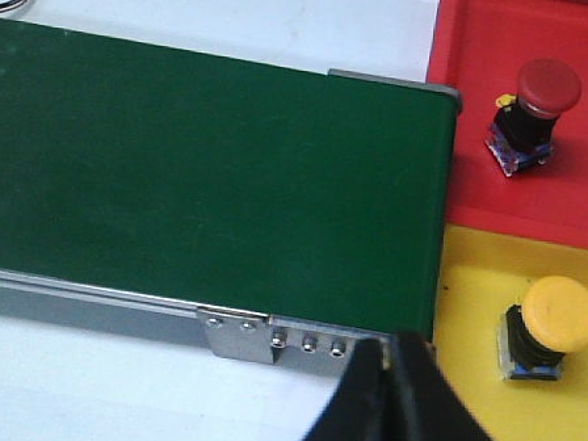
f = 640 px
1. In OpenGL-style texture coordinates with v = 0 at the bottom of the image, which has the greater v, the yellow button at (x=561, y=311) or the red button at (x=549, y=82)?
the red button
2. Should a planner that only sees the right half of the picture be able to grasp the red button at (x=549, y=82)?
yes
